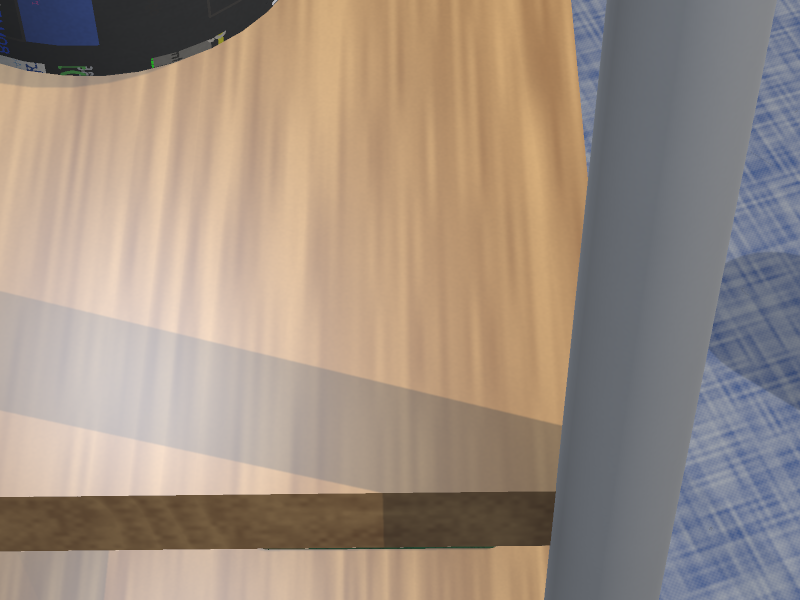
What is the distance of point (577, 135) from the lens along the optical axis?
374 millimetres

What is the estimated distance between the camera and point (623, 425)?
290 millimetres

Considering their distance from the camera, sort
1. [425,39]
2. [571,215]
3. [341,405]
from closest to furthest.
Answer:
[341,405]
[571,215]
[425,39]

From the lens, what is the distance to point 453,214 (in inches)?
14.23

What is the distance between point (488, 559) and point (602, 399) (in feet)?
0.604

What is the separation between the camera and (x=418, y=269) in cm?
35.3

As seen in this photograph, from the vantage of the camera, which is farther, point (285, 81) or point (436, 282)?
point (285, 81)

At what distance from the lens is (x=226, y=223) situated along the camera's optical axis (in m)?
0.360

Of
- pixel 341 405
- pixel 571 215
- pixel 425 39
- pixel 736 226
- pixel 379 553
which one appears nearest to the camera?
pixel 341 405

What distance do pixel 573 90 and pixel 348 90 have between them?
45mm

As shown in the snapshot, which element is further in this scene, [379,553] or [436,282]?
[379,553]

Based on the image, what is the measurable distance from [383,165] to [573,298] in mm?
48

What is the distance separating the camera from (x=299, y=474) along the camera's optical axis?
32.5cm

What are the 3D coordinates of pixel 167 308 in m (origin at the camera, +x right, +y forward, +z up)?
(-0.042, 0.348, -0.002)

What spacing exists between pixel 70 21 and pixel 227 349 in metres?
0.073

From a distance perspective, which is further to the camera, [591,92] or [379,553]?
[591,92]

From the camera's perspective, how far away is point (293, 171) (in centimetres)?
36.8

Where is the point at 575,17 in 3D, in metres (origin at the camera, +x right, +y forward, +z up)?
(0.090, 0.989, 0.145)

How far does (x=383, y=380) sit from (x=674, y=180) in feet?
0.335

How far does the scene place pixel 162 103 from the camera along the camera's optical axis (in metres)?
0.380

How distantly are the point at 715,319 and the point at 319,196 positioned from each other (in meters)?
0.525

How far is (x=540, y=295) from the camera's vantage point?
13.74 inches

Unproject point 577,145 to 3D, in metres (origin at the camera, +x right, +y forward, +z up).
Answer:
(0.034, 0.372, 0.030)
